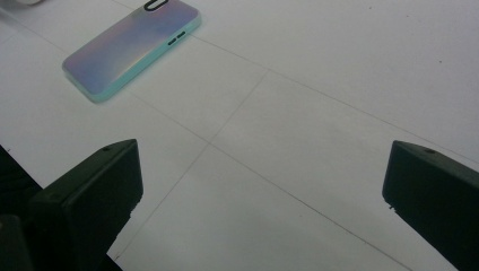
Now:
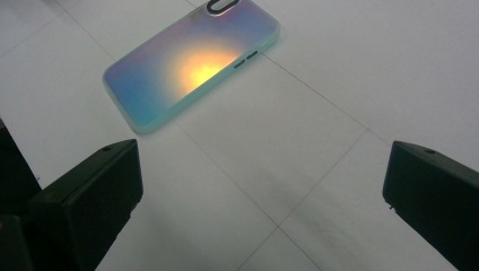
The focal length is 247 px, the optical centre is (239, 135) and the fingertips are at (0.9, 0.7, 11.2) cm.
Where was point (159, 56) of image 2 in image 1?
[107, 44]
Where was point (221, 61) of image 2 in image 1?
[157, 42]
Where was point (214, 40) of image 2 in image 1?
[150, 28]
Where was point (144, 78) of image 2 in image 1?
[96, 61]
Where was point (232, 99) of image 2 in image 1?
[168, 67]
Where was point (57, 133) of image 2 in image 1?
[24, 114]
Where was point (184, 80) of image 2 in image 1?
[129, 58]
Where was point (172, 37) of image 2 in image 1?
[117, 31]
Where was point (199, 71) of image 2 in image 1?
[140, 51]
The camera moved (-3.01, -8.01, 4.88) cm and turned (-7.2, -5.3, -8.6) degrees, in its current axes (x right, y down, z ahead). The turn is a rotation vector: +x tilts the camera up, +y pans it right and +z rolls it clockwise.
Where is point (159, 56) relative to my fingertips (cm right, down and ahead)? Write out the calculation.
Match in image 1: (107, 44)
Lens distortion: small
Without the rotation = (107, 44) rotated by (7.2, 5.3, 8.6) degrees = (146, -6)
Shift in y = -6 - 56 = -62 px
Pixels from centre = -6 - 135 = -141 px
Depth = (focal length × move down - pixels from centre × move ahead) / shift = (247 × (-8.01) - (-141) × 4.88) / (-62) = (-1978.47 - (-688.08)) / (-62) = -1290.39 / (-62) = 20.8 cm
Right of the camera = (x - centre x) × depth / focal length = (159 - 239) × 20.8 / 247 = -6.7 cm
Down from the camera = (y - centre y) × depth / focal length = (56 - 135) × 20.8 / 247 = -6.7 cm
From the fingertips = (right, down, depth) - fingertips = (-6.7, -6.7, 20.8) - (0.9, 0.7, 11.2) = (-7.6, -7.4, 9.6) cm
Between the fingers? no
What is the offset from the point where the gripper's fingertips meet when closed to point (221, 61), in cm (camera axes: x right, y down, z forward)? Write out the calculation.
Match in image 1: (157, 42)
Lens distortion: small
Without the rotation = (157, 42) rotated by (7.2, 5.3, 8.6) degrees = (195, -3)
Shift in y = -3 - 61 = -64 px
Pixels from centre = -3 - 135 = -138 px
Depth = (focal length × move down - pixels from centre × move ahead) / shift = (247 × (-8.01) - (-138) × 4.88) / (-64) = (-1978.47 - (-673.44)) / (-64) = -1305.03 / (-64) = 20.4 cm
Right of the camera = (x - centre x) × depth / focal length = (221 - 239) × 20.4 / 247 = -1.5 cm
Down from the camera = (y - centre y) × depth / focal length = (61 - 135) × 20.4 / 247 = -6.1 cm
From the fingertips = (right, down, depth) - fingertips = (-1.5, -6.1, 20.4) - (0.9, 0.7, 11.2) = (-2.4, -6.8, 9.2) cm
Between the fingers? no
